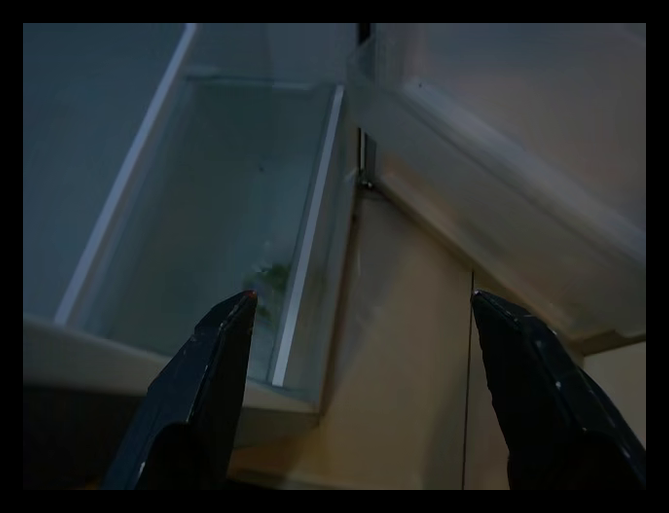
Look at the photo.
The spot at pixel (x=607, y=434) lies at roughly 6.3 cm from the camera.
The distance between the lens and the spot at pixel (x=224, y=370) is 8.1 cm.
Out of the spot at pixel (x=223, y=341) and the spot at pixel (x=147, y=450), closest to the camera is the spot at pixel (x=147, y=450).
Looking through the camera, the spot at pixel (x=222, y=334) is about 8.1 cm away.
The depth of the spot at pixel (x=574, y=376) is 7.2 cm.
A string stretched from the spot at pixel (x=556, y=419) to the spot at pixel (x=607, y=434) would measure 0.8 cm.
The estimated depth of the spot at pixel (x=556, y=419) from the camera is 6.9 cm.
